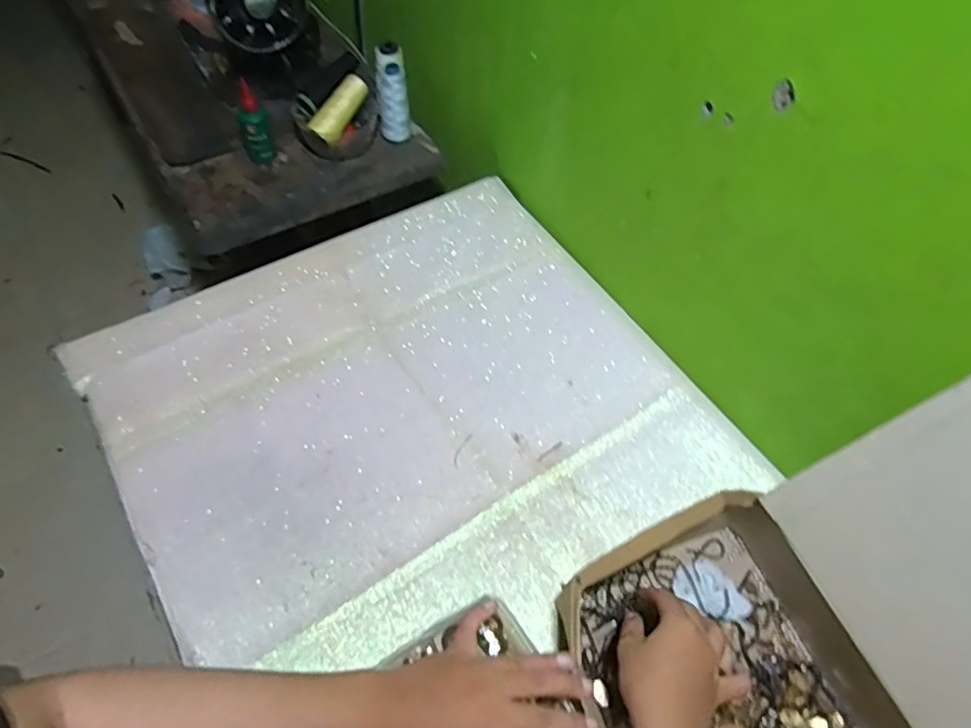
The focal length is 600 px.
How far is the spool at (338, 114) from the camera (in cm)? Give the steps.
Edge pixels: (362, 79), (319, 137)
Actual size ~ 10.7 cm
Size in the image = sqrt((362 - 319)**2 + (137 - 79)**2) = 72 px
Distance from the camera = focal length * actual size / size in the image = 600 * 10.7 / 72 = 89.2 cm
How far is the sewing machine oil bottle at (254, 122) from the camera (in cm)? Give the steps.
Edge pixels: (243, 78), (264, 165)
Actual size ~ 12.9 cm
Size in the image = sqrt((264 - 243)**2 + (165 - 78)**2) = 89 px
Distance from the camera = focal length * actual size / size in the image = 600 * 12.9 / 89 = 87.0 cm
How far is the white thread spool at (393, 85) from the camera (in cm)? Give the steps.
Edge pixels: (386, 41), (397, 143)
Actual size ~ 15.6 cm
Size in the image = sqrt((397 - 386)**2 + (143 - 41)**2) = 103 px
Distance from the camera = focal length * actual size / size in the image = 600 * 15.6 / 103 = 90.9 cm
